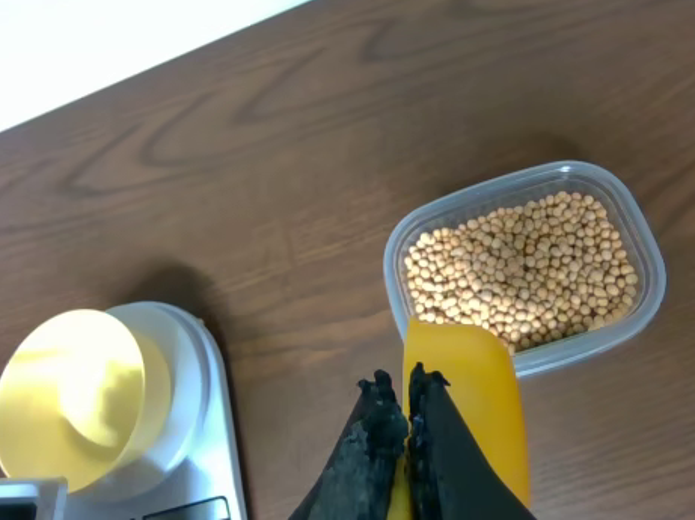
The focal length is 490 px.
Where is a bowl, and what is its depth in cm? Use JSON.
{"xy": [82, 400], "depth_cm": 36.8}
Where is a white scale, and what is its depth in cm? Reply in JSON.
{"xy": [178, 484], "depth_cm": 35.1}
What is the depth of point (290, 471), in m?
0.358
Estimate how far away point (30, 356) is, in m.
0.345
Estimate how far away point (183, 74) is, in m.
0.503
